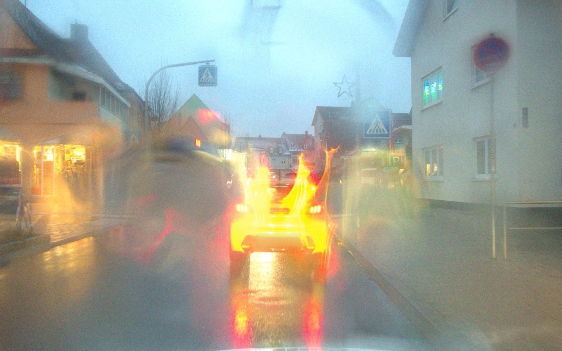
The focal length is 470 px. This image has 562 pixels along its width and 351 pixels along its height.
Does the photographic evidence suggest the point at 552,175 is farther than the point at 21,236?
Yes

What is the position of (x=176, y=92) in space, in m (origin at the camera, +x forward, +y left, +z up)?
(19.88, 4.58, 3.23)

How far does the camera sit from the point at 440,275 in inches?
277

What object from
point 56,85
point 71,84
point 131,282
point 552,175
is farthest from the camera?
point 71,84

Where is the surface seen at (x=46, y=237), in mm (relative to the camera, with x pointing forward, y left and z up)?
(10996, 5551, -1434)

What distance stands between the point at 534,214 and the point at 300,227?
309 inches

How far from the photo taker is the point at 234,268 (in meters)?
7.67

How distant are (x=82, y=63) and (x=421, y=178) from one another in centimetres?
2738

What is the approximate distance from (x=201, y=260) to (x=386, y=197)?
17554mm

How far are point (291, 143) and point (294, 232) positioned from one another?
1378 mm

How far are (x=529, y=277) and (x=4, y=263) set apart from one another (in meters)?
8.79

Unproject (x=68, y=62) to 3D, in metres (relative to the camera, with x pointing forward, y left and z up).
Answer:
(29.70, 13.65, 6.61)

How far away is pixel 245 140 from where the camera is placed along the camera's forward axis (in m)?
63.3

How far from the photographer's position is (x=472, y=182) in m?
15.0

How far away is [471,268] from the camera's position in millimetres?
7526

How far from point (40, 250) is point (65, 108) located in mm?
17093

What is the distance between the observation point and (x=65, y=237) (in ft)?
40.2

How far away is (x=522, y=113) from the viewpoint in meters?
12.4

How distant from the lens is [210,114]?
76.6 meters

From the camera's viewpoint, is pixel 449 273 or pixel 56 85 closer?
pixel 449 273

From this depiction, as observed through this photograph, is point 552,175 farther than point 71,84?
No

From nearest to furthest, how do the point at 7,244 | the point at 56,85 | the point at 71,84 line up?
the point at 7,244 → the point at 56,85 → the point at 71,84

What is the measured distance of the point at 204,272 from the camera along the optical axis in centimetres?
745
